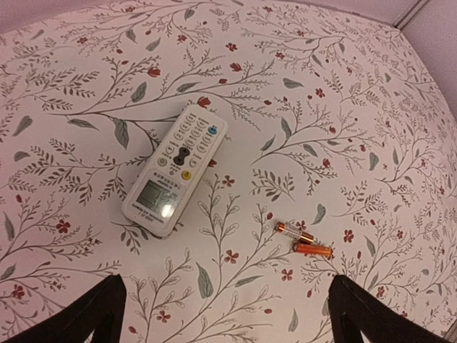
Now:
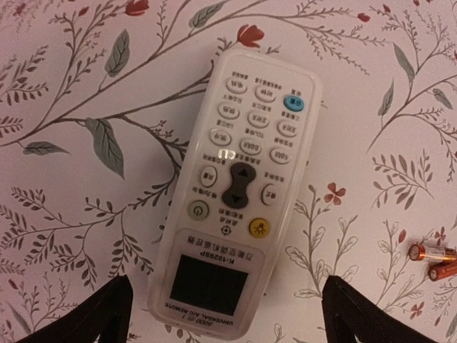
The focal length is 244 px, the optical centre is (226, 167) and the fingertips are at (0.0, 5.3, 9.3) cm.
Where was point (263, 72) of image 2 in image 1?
[203, 116]
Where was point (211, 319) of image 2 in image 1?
[153, 217]
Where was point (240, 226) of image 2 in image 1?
[178, 173]
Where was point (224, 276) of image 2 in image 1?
[165, 196]
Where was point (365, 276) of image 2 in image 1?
[243, 232]
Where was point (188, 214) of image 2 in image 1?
[157, 162]
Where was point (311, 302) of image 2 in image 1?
[209, 239]
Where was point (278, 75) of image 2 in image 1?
[209, 118]
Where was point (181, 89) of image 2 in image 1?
[166, 117]
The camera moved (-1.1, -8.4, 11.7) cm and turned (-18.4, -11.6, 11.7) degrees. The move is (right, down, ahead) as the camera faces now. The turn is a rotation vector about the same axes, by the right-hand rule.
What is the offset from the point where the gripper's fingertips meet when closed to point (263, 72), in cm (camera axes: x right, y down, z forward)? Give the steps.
In image 1: (203, 116)
Lens distortion: small
Without the rotation = (203, 116) rotated by (18.4, 11.6, -11.7) degrees = (233, 27)
Disparity in y = 27 - 72 = -45 px
Pixels from centre = 27 - 167 = -140 px
Depth = (focal length * move down - pixels from centre * move ahead) / disparity = (244 * (-8.4) - (-140) * 11.7) / (-45) = (-2049.6 - (-1638)) / (-45) = -411.6 / (-45) = 9.1 cm
Right of the camera: about 1.5 cm
Down from the camera: about -3.8 cm
From the fingertips = (right, down, depth) - fingertips = (1.5, -3.8, 9.1) - (0.0, 5.3, 9.3) = (1.5, -9.1, -0.2) cm
Is that point where the fingertips would close? no
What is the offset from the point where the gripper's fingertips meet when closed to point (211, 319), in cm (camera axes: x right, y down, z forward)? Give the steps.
In image 1: (153, 217)
Lens distortion: too large to triangulate
Depth: about 9.4 cm
Right of the camera: about -0.7 cm
Down from the camera: about 6.7 cm
From the fingertips = (right, down, depth) - fingertips = (-0.7, 6.7, 9.4) - (0.0, 5.3, 9.3) = (-0.7, 1.4, 0.1) cm
Is that point where the fingertips would close? maybe
